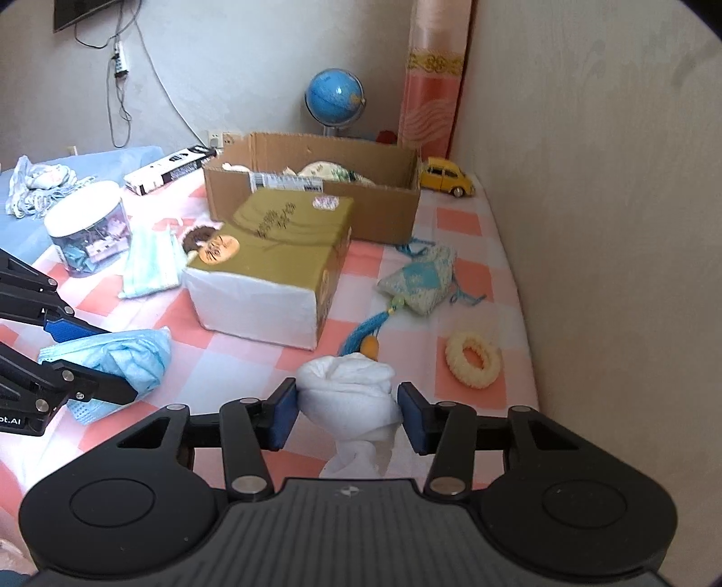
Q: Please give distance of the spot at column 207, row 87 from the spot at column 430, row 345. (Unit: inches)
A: Roughly 57.5 inches
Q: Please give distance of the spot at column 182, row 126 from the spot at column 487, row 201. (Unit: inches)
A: Roughly 56.3 inches
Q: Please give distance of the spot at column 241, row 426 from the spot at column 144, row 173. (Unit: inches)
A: Roughly 20.3 inches
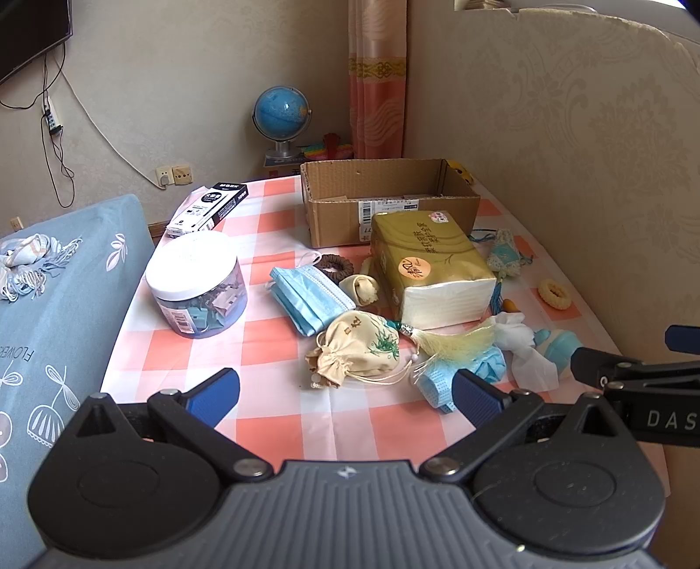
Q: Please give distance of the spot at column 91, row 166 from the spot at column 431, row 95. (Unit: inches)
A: Roughly 57.2 inches
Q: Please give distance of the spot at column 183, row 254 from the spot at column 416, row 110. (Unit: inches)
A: Roughly 31.5 inches
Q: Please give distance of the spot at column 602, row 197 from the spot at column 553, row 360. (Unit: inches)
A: Roughly 8.9 inches
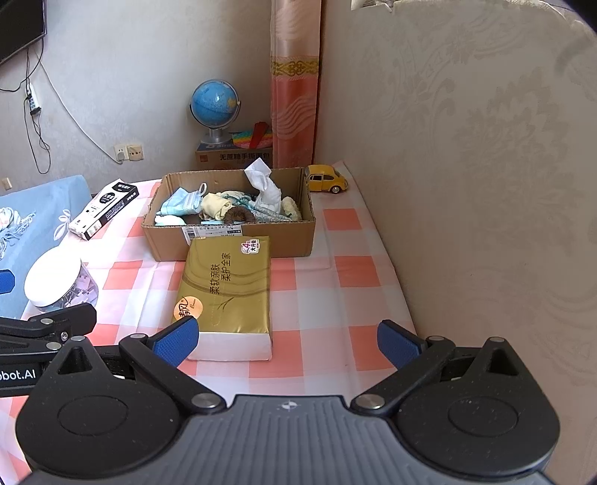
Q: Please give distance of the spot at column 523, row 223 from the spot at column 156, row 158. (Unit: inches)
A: Roughly 58.7 inches
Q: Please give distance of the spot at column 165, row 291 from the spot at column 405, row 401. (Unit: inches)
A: Roughly 13.1 inches
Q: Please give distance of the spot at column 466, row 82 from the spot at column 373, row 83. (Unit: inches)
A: Roughly 9.8 inches
